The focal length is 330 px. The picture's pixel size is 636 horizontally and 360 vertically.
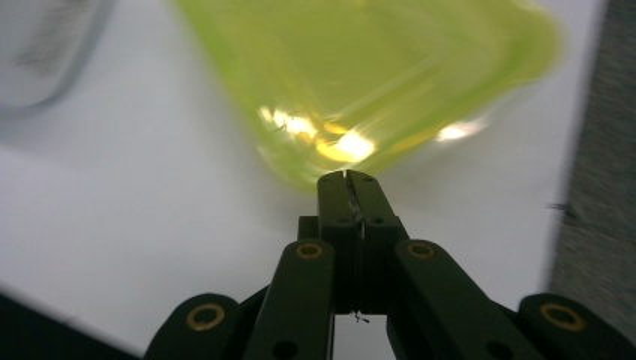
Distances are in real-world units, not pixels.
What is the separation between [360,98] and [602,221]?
86.2 centimetres

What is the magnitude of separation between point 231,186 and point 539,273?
6.00 inches

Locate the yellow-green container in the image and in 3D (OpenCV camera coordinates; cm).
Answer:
[360, 68], at (2.3, -6.0, 17.6)

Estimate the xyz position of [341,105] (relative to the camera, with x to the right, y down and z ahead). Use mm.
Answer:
(13, -39, 173)

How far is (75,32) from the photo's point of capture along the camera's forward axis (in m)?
0.178

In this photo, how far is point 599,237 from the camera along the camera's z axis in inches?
28.99

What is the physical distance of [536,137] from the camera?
16.2 centimetres

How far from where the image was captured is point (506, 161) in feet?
0.527

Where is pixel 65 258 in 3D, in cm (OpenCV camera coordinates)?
(-13.1, 4.1, 16.8)

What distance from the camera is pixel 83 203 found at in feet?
0.569

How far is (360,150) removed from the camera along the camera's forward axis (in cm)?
16.7

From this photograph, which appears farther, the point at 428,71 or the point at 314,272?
the point at 428,71

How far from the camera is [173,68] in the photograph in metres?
0.187

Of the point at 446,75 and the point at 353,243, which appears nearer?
the point at 353,243

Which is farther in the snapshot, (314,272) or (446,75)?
(446,75)

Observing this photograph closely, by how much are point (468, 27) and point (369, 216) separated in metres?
0.148

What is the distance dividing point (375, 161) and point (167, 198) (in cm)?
11.0

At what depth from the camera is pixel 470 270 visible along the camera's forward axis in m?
0.151
